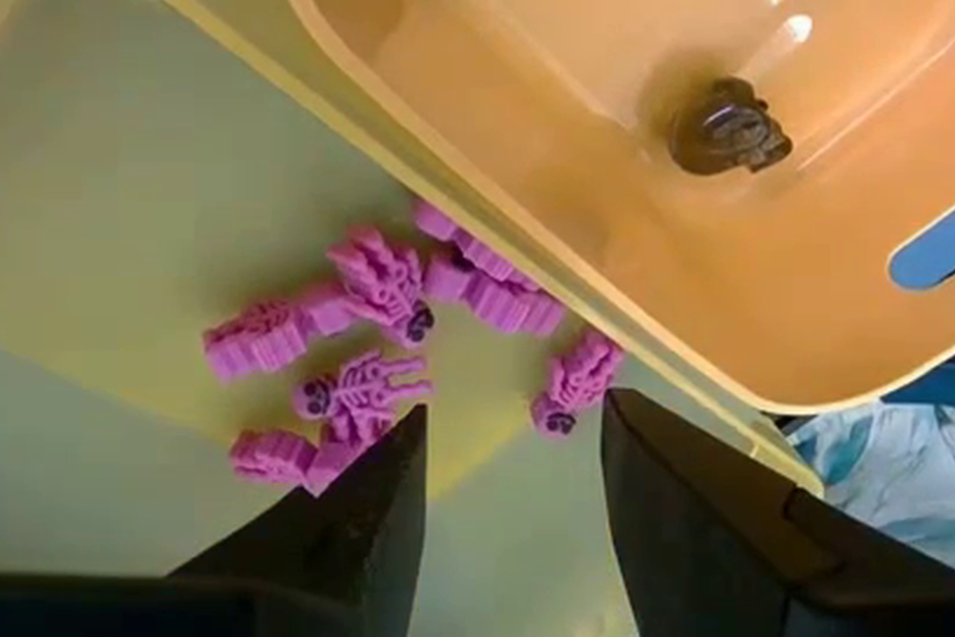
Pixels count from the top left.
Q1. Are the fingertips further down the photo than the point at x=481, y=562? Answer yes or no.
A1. No.

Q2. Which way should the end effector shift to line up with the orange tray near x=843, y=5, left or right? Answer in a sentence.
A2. For alignment with the orange tray near x=843, y=5, the direction of travel is right.

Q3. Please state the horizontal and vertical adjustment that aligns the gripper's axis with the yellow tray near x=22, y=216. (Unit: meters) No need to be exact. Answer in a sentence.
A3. To aim the arm at the yellow tray near x=22, y=216, jog it 0.09 metres left and 0.02 metres up.

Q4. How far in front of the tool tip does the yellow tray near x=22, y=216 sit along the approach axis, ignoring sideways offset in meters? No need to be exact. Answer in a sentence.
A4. The yellow tray near x=22, y=216 lies ahead of the gripper tips, along the gripper axis, by 0.06 metres.

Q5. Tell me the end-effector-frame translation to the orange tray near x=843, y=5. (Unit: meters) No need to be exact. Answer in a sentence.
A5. Using the gripper's own axes, the move from the fingertips to the orange tray near x=843, y=5 is 0.08 metres right, 0.06 metres up and 0.07 metres forward.

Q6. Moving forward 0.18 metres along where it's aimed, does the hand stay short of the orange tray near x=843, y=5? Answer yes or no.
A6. no

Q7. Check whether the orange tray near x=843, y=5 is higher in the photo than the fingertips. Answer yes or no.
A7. Yes.

